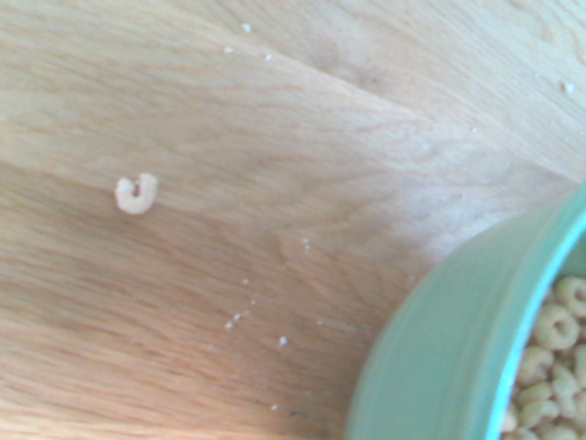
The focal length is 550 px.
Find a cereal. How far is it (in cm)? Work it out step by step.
Position in the image: (556, 328)
Edges: (548, 349), (564, 307)
Size in pixels = √((564 − 548)² + (349 − 307)²) = 45 px
Real size ≈ 1.2 cm
Depth = focal length × real size / size in pixels = 550 × 1.2 / 45 = 14.7 cm
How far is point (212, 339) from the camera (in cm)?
12.9
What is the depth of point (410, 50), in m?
0.17
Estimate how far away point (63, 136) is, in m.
0.12
